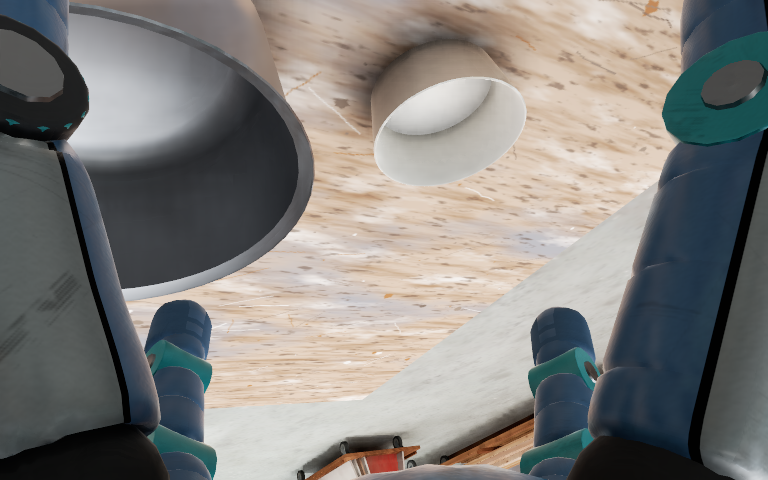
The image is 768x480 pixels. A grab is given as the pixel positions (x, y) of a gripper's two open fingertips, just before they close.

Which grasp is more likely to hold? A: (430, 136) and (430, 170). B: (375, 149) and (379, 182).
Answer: A

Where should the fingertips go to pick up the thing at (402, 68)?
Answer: [[475, 100], [535, 91]]

